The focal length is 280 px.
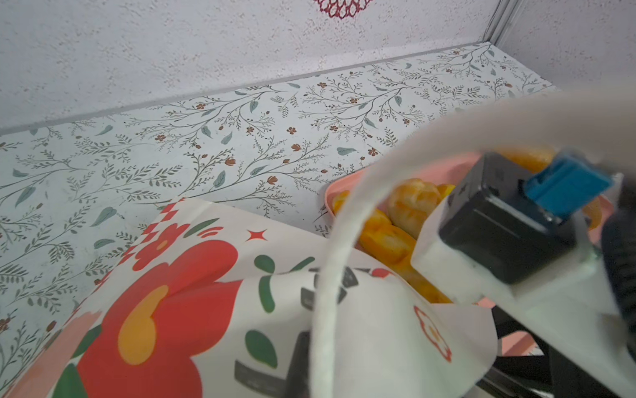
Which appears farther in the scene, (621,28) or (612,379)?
(621,28)

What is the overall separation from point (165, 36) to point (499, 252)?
56.1 cm

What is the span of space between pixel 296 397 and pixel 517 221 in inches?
3.09

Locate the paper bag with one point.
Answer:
[147,319]

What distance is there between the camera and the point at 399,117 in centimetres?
52.2

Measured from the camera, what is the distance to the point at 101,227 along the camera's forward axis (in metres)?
0.356

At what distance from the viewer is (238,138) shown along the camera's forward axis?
18.20 inches

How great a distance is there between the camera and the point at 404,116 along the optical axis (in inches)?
20.69

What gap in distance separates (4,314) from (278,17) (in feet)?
1.798

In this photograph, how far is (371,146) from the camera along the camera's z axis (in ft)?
1.550

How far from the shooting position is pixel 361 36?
61.7cm

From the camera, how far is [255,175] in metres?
0.420

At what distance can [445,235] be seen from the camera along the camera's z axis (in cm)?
9.9

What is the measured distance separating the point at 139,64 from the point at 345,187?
0.410m

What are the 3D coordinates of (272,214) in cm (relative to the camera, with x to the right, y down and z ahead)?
(-6.2, 1.8, 38.3)

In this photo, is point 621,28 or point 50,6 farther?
point 621,28

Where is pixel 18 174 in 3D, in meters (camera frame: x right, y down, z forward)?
(-0.422, -0.033, 0.393)

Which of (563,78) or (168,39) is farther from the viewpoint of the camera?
(563,78)

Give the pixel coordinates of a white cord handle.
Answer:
(331, 269)
